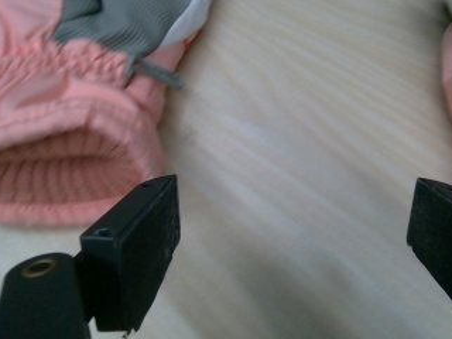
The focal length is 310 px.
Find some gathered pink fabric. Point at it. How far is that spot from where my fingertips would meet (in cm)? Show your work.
Where the fingertips would meet: pixel (287, 187), depth ~ 11.2 cm
Gathered pink fabric: pixel (62, 149), depth ~ 11.1 cm
Ahead = object depth - fingertip depth = 11.1 - 11.2 = -0.1 cm
Right of the fingertips ~ -8.2 cm
Down from the fingertips ~ -1.4 cm
Total distance = sqrt(ahead**2 + right**2 + down**2) = sqrt((-0.1)**2 + (-8.2)**2 + (-1.4)**2) = 8.3 cm
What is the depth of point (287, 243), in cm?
14.0
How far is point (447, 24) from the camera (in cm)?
20.8
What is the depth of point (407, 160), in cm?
16.1
